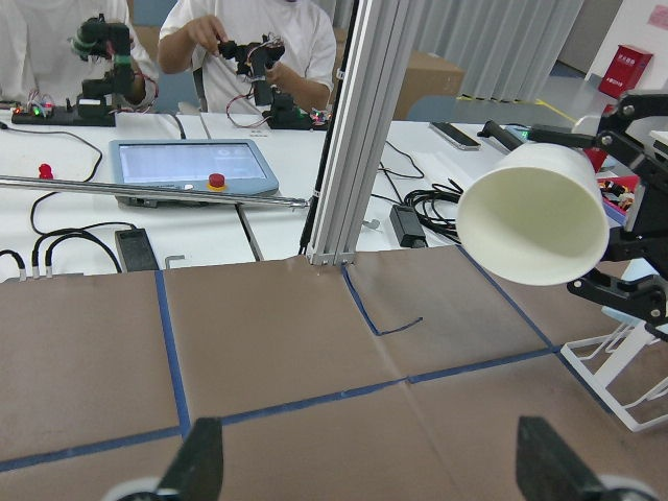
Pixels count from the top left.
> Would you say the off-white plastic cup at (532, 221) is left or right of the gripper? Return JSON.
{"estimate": "right"}
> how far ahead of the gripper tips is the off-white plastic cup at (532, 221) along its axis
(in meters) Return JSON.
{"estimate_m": 0.185}
